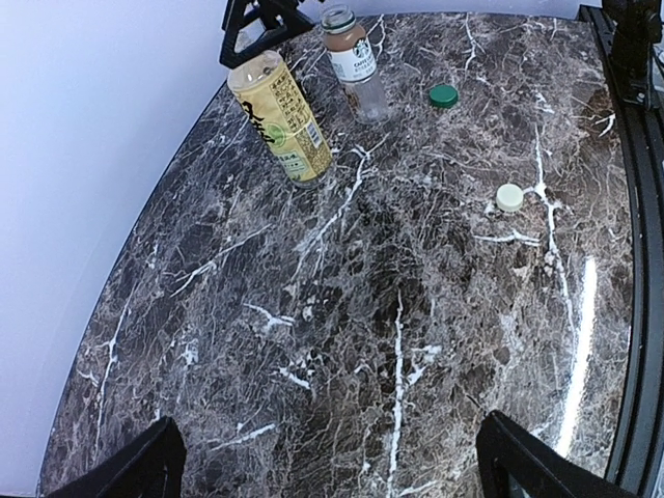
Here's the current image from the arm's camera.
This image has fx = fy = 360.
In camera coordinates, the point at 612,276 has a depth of 27.1 cm.
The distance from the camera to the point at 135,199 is 57.7 cm.
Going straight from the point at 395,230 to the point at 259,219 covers 17.9 cm.
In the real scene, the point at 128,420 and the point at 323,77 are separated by 60.9 cm, point to point.
